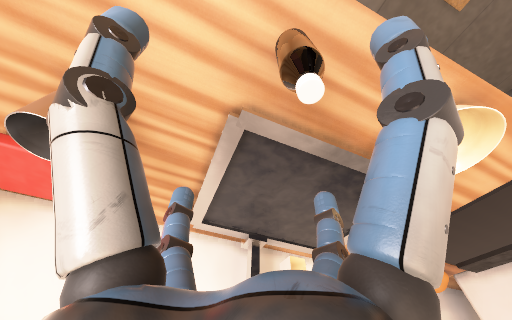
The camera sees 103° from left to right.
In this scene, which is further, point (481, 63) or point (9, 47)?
point (481, 63)

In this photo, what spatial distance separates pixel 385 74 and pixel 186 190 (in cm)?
15.5

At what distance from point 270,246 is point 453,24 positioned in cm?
145.3

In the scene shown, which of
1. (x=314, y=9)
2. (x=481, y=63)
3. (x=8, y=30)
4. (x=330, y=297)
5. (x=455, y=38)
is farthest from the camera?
(x=481, y=63)

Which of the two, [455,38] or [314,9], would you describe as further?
[455,38]

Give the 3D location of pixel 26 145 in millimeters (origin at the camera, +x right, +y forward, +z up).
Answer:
(-378, 337, 24)

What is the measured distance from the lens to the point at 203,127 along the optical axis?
1.488 feet

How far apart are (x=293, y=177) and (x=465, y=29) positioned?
1360 mm

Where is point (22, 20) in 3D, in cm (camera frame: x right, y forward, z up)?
(-37.3, 32.6, 22.3)

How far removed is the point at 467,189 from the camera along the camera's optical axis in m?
0.573

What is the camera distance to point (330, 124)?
1.449ft

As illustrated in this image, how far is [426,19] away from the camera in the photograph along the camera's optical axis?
1051 mm

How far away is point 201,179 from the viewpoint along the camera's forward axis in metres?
0.568

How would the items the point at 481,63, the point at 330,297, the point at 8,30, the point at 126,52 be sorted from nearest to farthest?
the point at 330,297
the point at 126,52
the point at 8,30
the point at 481,63

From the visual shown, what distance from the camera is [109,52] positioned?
2.66 inches

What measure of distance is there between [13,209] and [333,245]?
2.951ft

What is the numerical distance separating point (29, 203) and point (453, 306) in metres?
1.837

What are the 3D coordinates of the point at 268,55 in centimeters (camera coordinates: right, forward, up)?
(2.2, 35.3, 18.1)

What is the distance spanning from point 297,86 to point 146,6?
0.918ft

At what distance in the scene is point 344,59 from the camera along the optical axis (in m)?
0.354

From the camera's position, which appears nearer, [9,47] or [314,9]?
[314,9]

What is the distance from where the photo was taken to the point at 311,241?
0.759 metres

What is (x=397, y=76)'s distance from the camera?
68mm
